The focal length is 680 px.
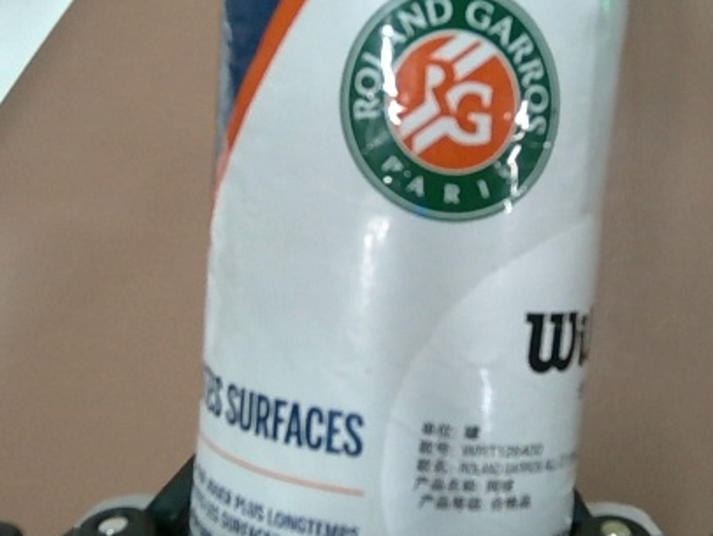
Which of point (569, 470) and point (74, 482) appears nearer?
point (569, 470)

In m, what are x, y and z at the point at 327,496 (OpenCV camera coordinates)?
(-0.004, 0.032, 0.097)

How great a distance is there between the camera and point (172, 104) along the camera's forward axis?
504mm

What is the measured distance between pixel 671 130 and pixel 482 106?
0.352 metres

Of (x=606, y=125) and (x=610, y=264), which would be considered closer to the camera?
(x=606, y=125)

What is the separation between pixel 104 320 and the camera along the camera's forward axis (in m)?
0.423

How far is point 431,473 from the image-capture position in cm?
9.5

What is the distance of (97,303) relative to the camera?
43.1 cm

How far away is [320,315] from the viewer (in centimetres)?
9.6

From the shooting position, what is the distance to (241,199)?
0.102 m

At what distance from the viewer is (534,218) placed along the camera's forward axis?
0.313 ft

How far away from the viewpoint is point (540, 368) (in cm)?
9.9

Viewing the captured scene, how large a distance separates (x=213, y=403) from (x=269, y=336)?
19mm

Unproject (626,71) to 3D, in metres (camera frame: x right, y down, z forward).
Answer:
(0.175, -0.128, 0.420)

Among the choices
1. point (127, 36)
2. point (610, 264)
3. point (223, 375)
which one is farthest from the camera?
point (127, 36)

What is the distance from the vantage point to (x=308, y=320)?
97 millimetres

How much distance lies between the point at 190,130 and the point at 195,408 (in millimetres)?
204

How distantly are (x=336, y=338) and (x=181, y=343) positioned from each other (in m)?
0.323

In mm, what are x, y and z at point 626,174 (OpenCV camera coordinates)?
(158, -55, 384)

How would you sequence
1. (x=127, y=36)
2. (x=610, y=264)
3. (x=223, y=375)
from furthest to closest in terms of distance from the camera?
1. (x=127, y=36)
2. (x=610, y=264)
3. (x=223, y=375)

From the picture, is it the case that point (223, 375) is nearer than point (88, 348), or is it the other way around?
point (223, 375)

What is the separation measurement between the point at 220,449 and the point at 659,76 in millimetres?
402

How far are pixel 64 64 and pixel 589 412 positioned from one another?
0.475 metres
